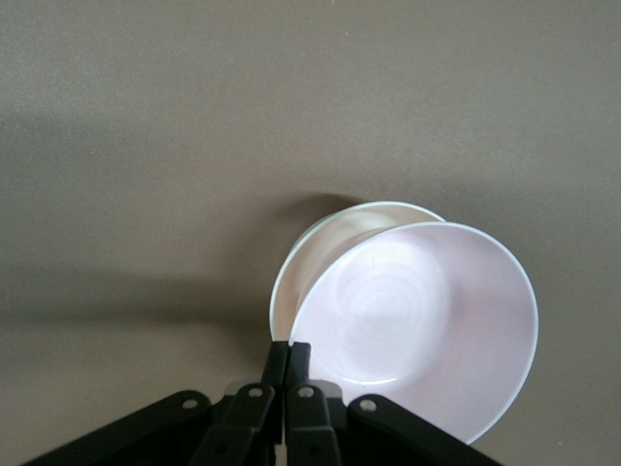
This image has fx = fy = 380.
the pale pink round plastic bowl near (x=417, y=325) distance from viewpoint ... 0.21 m
